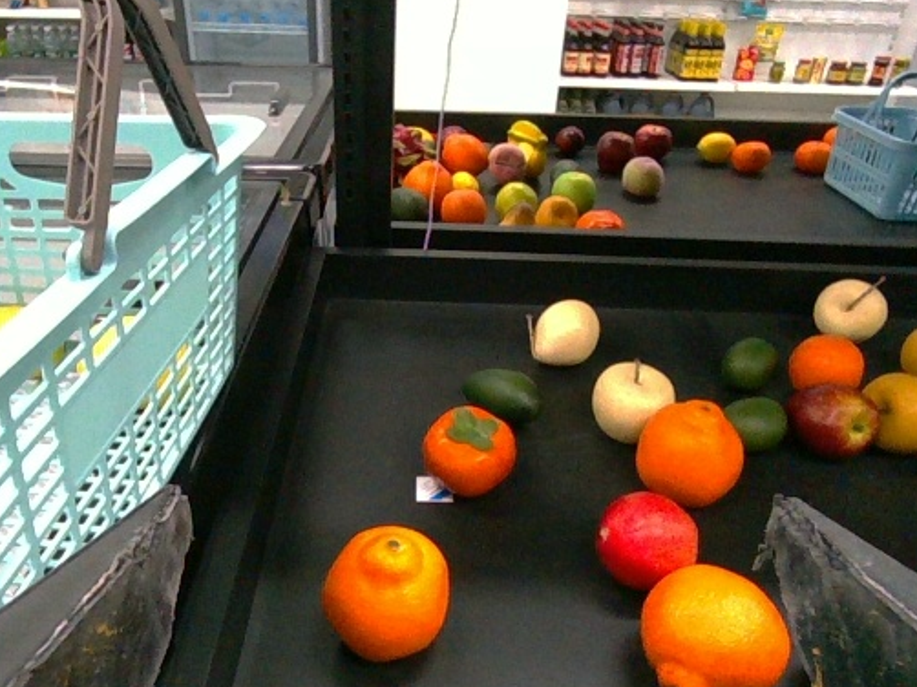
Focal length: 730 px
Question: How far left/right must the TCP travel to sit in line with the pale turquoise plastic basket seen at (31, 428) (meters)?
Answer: 0.158 left

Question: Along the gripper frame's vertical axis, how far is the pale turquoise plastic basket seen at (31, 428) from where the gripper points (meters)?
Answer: 0.094 down

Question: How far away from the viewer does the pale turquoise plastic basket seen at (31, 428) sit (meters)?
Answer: 0.283

